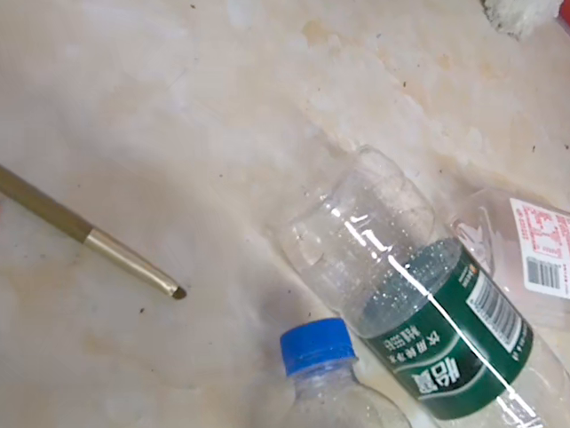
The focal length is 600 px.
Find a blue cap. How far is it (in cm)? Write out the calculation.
Pixel: (311, 345)
Endpoints: (281, 354), (349, 335)
Apparent span = sqrt((349 - 281)**2 + (354 - 335)**2) = 71 px
True span ~ 2.9 cm
Depth = focal length * true span / apparent span = 600 * 2.9 / 71 = 24.5 cm
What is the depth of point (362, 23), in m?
0.38
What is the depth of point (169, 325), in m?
0.25
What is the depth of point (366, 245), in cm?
27.9
